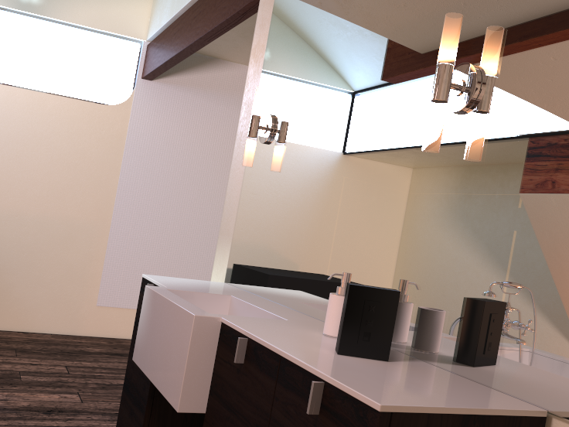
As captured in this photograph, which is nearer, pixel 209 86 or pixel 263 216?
pixel 263 216

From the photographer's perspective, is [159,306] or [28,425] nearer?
[159,306]

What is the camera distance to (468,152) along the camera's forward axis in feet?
5.29

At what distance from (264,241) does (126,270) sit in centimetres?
341

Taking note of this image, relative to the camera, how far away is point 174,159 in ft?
19.4

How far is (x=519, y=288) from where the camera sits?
1.39m

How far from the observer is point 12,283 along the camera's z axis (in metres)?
5.43

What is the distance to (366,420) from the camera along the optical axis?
3.81ft

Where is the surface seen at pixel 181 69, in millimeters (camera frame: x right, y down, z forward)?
(-889, -1241, 5923)

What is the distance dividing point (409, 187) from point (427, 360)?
17.9 inches

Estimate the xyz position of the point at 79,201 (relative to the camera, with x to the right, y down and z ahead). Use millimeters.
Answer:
(-1684, -98, 5604)

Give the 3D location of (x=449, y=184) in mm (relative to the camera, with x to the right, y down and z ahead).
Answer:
(396, -69, 1653)

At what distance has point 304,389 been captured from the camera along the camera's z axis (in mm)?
1380

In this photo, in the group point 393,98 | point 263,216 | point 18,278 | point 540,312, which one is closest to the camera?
point 540,312

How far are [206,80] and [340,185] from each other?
4.09m

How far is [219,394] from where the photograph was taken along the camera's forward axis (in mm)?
1806

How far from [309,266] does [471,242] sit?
2.61 ft

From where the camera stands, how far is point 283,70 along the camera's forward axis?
2783mm

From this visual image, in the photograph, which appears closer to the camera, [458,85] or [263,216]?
[458,85]

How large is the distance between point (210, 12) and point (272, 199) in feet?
6.22

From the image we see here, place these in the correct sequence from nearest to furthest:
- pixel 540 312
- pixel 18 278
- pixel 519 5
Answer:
pixel 540 312, pixel 519 5, pixel 18 278

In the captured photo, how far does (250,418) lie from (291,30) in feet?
5.61

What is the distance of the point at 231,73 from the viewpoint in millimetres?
6107
